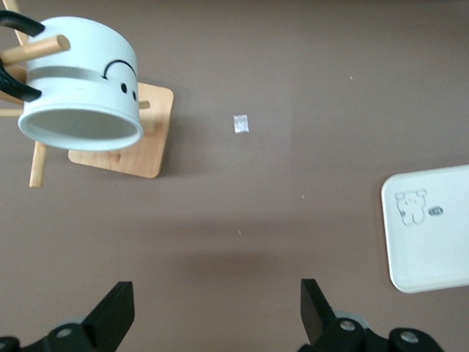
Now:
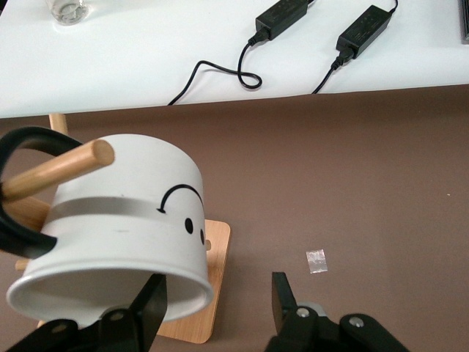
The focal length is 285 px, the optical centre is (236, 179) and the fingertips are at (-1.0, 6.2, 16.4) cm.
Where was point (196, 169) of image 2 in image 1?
[129, 48]
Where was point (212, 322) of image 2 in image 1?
[160, 164]
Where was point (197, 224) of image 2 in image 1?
[130, 87]
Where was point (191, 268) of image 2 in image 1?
[126, 113]
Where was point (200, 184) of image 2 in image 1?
[134, 59]
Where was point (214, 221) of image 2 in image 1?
[160, 88]
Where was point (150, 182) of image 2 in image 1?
[95, 57]
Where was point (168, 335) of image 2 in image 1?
[126, 171]
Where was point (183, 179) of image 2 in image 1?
[119, 56]
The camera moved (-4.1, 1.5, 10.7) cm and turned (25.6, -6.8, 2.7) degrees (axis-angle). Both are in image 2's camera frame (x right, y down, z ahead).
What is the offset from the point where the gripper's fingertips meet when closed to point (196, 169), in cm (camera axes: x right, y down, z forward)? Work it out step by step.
Match in image 1: (129, 48)
Lens distortion: small, but there's too little parallax to triangulate reliably
Depth ≈ 18.3 cm
Right of the camera = (x - centre x) * depth / focal length = (196 - 236) * 18.3 / 285 = -2.6 cm
Down from the camera = (y - centre y) * depth / focal length = (169 - 179) * 18.3 / 285 = -0.6 cm
Offset = (right, down, depth) - fingertips = (-2.6, -0.6, 18.3) - (-1.0, 6.2, 16.4) = (-1.6, -6.8, 1.9) cm
Would the fingertips close on that exact spot? no
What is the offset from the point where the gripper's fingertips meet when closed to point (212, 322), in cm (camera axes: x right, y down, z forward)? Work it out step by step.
Match in image 1: (160, 164)
Lens distortion: small, but there's too little parallax to triangulate reliably
Depth ≈ 36.0 cm
Right of the camera = (x - centre x) * depth / focal length = (212 - 236) * 36.0 / 285 = -3.0 cm
Down from the camera = (y - centre y) * depth / focal length = (322 - 179) * 36.0 / 285 = 18.1 cm
Offset = (right, down, depth) - fingertips = (-3.0, 18.1, 36.0) - (-1.0, 6.2, 16.4) = (-2.0, 11.9, 19.6) cm
Would the fingertips close on that exact spot? no
